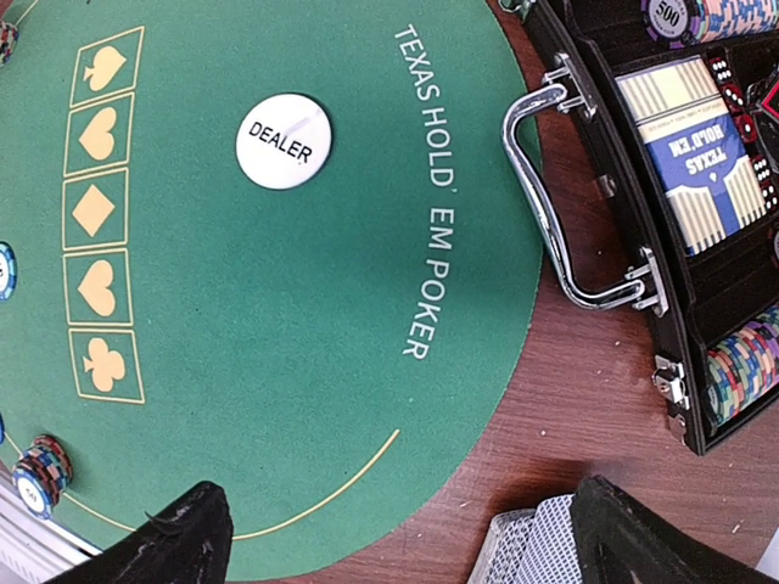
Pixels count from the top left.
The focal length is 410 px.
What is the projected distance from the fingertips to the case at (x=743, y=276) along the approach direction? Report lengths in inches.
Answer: 4.1 inches forward.
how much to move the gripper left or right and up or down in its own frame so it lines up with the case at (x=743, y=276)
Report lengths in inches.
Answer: It's 7.8 inches to the right and 0.9 inches up.
